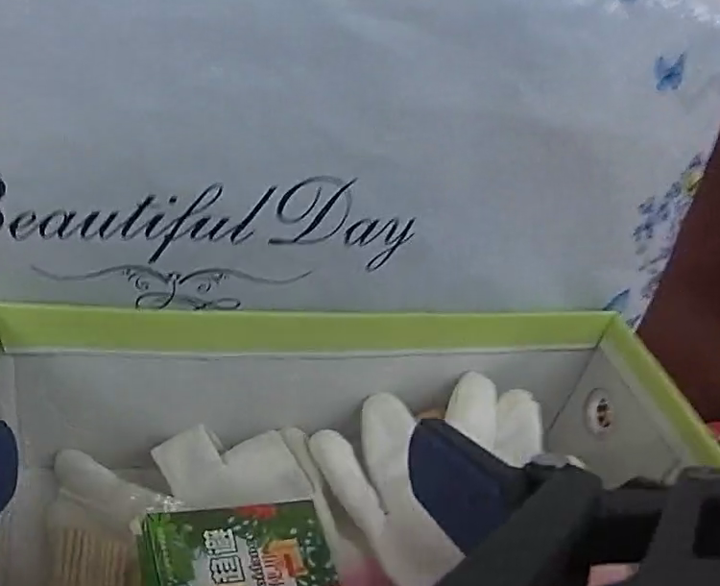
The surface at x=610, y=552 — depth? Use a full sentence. The surface at x=610, y=552 lies at roughly 9.0 cm from the camera.
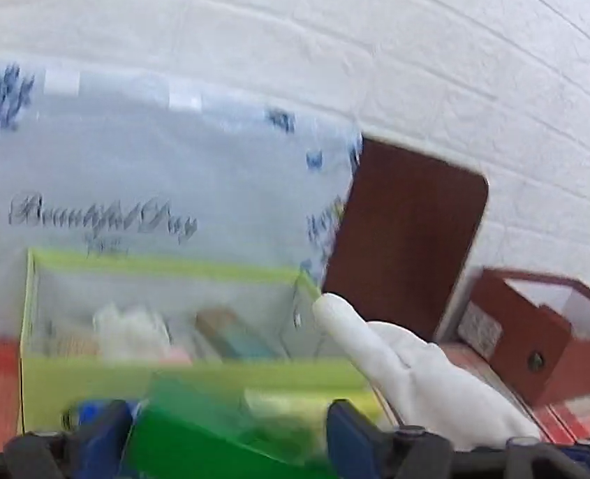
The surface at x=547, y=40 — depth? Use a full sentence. The surface at x=547, y=40 lies at roughly 60.7 cm from the camera.
